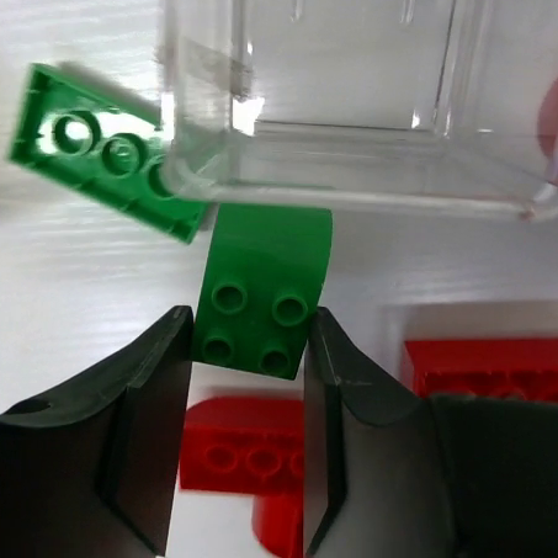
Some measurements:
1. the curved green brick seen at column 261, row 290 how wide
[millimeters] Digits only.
30
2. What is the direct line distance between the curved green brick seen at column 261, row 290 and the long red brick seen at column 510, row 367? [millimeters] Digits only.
90
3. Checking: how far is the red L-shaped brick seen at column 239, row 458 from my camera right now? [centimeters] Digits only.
17.7
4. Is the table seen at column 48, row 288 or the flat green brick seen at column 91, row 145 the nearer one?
flat green brick
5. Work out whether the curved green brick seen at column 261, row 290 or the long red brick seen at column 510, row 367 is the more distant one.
long red brick
